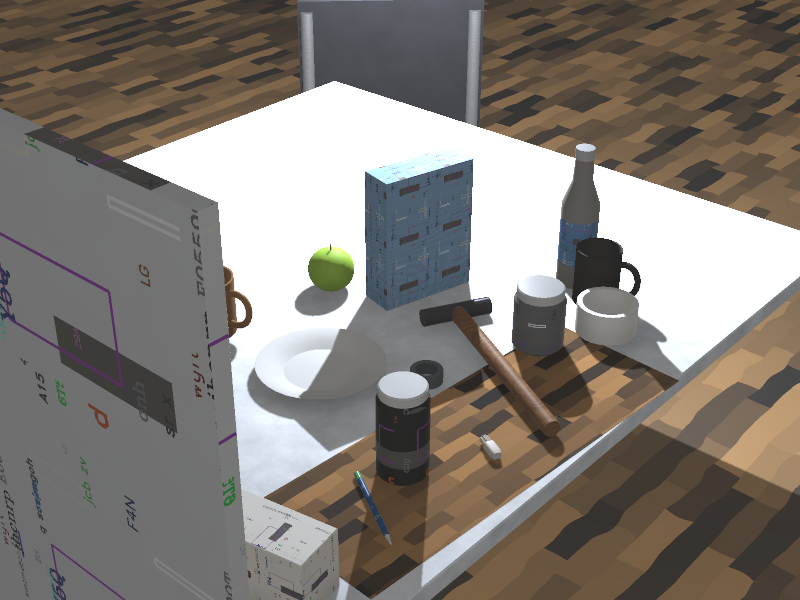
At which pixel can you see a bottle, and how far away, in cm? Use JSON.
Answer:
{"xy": [577, 213], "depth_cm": 187.8}

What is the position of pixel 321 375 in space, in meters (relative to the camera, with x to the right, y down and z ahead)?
(-0.111, 0.107, 1.723)

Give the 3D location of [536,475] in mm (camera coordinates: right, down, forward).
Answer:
(172, 221, 1536)

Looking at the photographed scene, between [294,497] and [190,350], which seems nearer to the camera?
[190,350]

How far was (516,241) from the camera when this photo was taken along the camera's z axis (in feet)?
6.844

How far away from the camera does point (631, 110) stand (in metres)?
4.440

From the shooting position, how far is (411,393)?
145.9 centimetres

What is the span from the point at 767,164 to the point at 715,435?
1.574 meters

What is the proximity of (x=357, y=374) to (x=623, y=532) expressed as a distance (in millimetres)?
965

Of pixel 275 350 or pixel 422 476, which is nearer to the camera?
pixel 422 476

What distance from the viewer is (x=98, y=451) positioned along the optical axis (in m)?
1.146

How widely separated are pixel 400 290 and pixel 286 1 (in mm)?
3983

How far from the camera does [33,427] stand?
122.2cm

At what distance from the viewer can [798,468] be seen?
8.657 feet

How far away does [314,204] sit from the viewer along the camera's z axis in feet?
7.246

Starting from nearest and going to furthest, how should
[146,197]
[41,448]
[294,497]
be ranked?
[146,197], [41,448], [294,497]

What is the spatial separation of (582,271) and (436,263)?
22.6cm

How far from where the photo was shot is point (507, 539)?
243.9 cm
